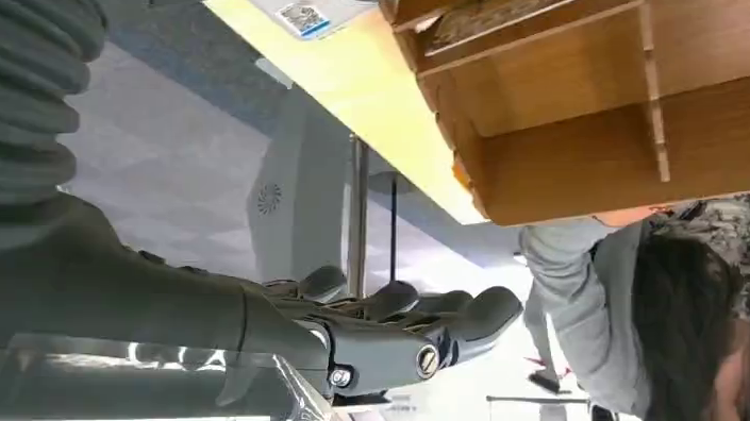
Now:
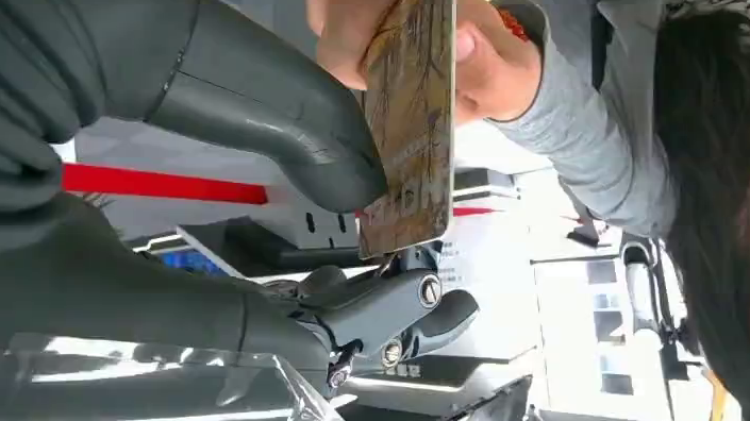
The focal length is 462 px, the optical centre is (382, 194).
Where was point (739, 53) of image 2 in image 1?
[706, 277]
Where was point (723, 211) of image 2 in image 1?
[692, 406]
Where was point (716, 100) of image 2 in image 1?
[687, 311]
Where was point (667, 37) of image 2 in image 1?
[650, 250]
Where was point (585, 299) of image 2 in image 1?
out of view
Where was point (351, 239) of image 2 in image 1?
hidden
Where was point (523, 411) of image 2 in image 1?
out of view
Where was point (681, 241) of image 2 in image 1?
out of view
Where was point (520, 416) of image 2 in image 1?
out of view
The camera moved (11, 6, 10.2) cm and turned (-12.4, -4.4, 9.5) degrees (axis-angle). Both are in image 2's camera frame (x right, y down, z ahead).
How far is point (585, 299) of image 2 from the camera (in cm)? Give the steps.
Match in image 1: out of view, so can't triangulate
Depth ≈ 435.8 cm
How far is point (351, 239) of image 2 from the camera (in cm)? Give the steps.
Match in image 1: hidden, so can't triangulate
Depth ≈ 111.3 cm
